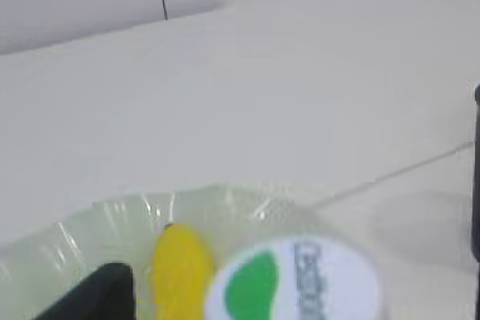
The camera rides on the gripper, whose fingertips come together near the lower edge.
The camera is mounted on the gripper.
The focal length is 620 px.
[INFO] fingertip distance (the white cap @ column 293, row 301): 1.9 cm.
